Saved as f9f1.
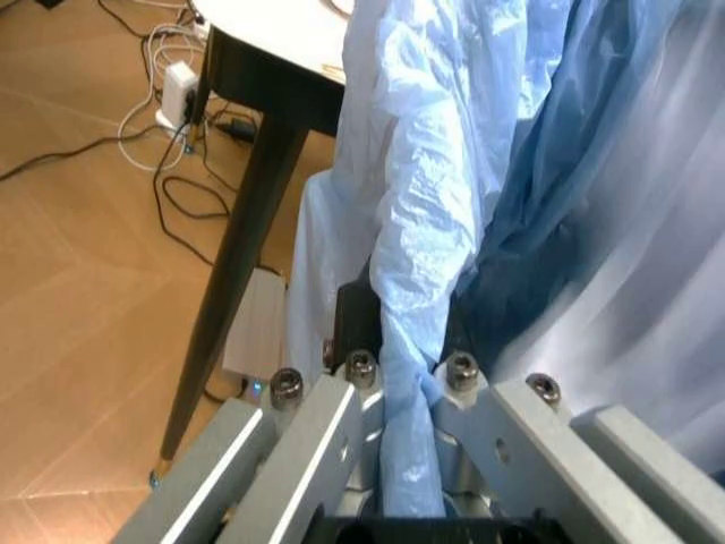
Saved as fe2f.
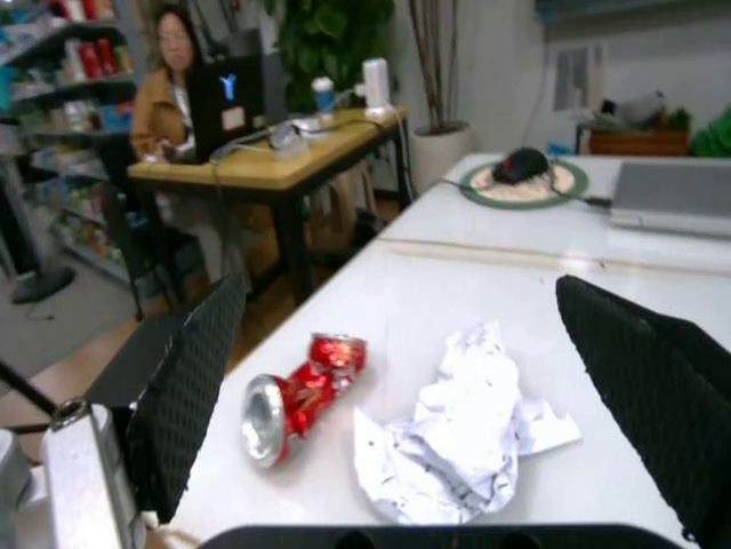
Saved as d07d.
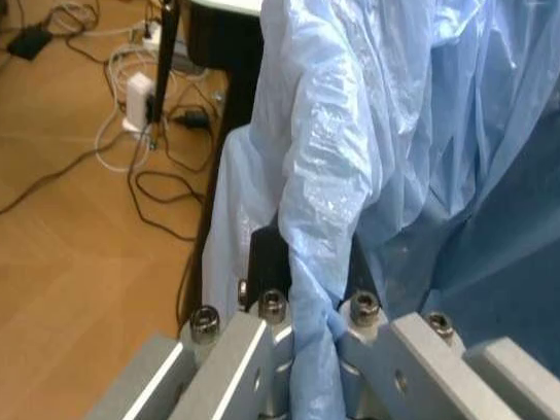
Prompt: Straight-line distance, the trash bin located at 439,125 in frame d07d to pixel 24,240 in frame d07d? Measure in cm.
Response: Best guess: 105.1 cm.

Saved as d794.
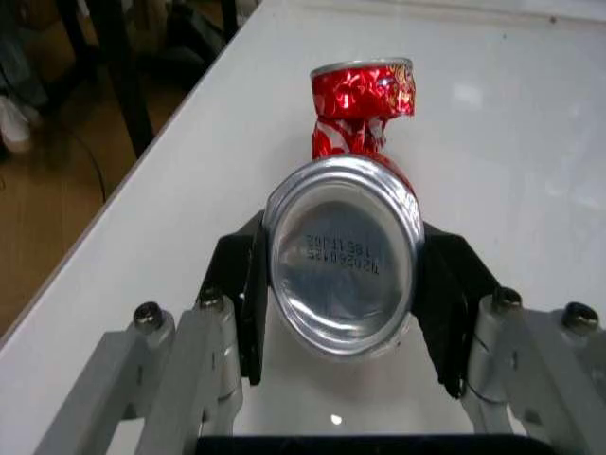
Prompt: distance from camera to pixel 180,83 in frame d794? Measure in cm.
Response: The camera is 170.2 cm from pixel 180,83 in frame d794.

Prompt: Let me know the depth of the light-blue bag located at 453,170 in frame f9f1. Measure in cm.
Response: It's roughly 11.4 cm from the lens.

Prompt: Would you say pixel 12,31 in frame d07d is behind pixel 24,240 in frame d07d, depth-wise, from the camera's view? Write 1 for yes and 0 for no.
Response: 1

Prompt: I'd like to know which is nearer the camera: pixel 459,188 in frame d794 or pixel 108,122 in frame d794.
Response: Pretty sure it's pixel 459,188 in frame d794.

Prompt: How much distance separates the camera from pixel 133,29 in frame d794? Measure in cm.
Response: I'd estimate 177.5 cm.

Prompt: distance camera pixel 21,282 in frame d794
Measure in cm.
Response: 102.4 cm.

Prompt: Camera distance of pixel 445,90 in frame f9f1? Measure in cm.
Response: Roughly 12.2 cm.

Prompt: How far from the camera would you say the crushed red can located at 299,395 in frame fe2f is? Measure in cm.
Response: The crushed red can located at 299,395 in frame fe2f sits about 31.6 cm away.

